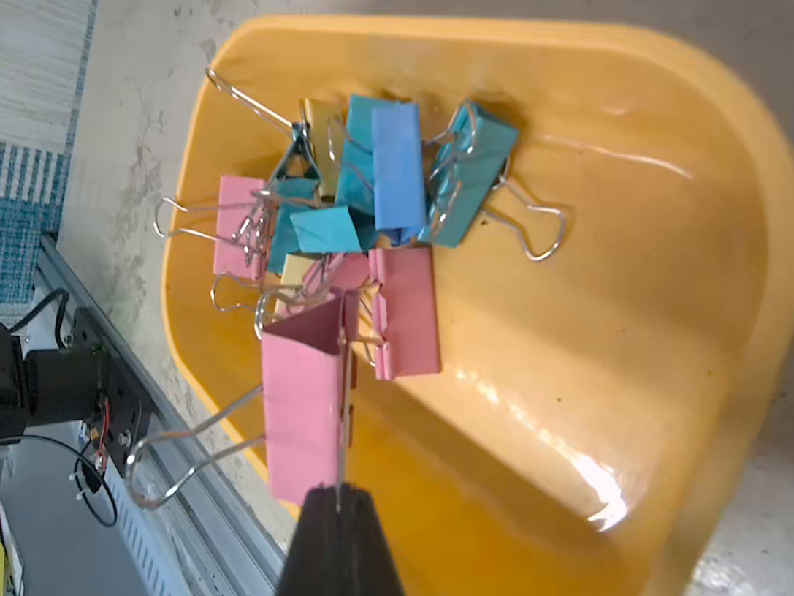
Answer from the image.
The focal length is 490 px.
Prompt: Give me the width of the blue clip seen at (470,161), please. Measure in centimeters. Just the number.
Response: 2.4

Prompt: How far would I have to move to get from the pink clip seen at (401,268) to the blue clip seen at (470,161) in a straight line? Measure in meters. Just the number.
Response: 0.053

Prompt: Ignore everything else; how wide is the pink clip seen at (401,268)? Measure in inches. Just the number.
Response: 1.1

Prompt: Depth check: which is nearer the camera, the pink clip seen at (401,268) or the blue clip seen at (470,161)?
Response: blue clip

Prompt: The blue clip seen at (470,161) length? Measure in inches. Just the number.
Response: 2.0

